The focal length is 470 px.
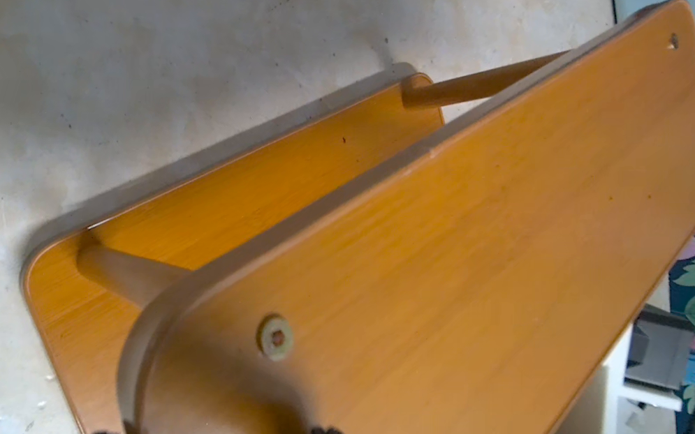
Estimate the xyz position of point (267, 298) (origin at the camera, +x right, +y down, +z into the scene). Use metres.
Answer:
(-0.016, 0.015, 0.089)

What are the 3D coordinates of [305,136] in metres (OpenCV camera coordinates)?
(-0.027, -0.045, 0.279)

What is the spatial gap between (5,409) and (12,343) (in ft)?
0.085

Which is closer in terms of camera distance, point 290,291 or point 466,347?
point 290,291

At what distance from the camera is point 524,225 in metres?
0.158

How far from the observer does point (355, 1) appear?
1.055 ft

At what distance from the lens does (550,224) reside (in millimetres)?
169

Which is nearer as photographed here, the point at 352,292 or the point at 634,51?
the point at 352,292

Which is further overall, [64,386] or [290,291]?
[64,386]

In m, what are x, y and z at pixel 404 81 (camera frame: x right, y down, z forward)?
(0.036, -0.090, 0.348)

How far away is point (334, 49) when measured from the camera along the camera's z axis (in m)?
0.308

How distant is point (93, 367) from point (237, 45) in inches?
6.87

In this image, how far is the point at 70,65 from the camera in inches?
7.43

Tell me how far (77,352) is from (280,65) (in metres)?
0.184

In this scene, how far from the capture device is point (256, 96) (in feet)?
0.865

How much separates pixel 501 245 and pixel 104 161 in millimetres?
167

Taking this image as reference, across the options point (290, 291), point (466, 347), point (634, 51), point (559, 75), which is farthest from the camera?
point (634, 51)

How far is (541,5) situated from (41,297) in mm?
498

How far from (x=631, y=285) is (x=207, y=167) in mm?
184

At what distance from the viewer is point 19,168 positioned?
174 mm

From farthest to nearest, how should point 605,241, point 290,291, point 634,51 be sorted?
1. point 634,51
2. point 605,241
3. point 290,291

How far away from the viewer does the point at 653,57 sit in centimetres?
23.3

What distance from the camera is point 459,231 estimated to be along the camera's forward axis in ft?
0.437
